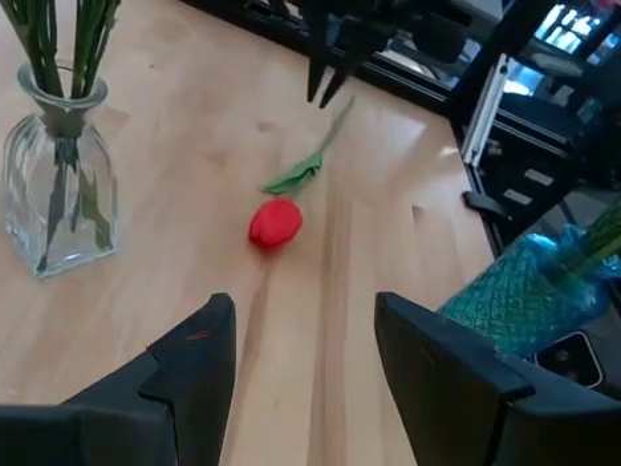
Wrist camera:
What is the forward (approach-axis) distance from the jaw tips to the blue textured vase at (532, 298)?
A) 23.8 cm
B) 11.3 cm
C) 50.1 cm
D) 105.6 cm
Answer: B
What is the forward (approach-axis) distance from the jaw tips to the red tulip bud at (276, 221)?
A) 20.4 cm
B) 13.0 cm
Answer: A
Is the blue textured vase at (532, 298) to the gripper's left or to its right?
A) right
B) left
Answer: A
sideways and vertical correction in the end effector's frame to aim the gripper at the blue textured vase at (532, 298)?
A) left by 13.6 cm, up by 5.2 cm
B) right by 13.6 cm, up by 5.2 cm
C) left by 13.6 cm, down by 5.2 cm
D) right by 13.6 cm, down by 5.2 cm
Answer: D
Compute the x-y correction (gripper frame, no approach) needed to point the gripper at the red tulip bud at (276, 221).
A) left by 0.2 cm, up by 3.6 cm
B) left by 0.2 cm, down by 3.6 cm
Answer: B
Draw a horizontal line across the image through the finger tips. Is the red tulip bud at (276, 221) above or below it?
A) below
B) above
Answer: B
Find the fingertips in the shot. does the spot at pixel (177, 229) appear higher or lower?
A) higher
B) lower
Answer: A
